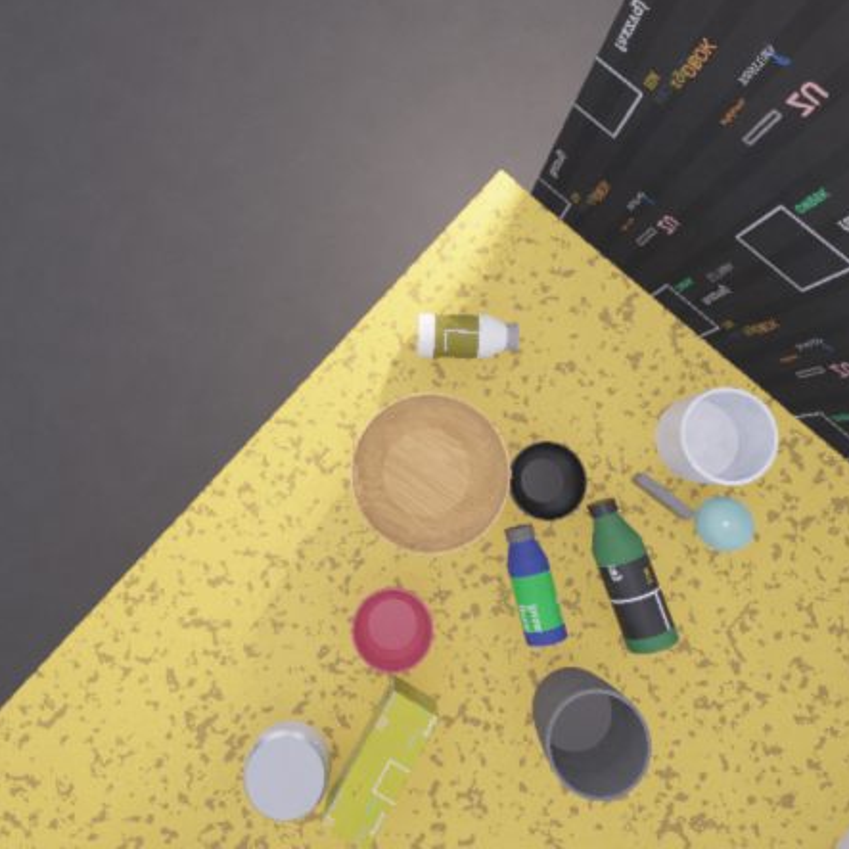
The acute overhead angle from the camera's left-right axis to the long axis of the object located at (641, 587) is 71°.
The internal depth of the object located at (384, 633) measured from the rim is 1.0 inches.
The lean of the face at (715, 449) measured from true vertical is 90°.
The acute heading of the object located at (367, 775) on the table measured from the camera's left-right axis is 60°.
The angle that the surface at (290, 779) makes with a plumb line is 90°.
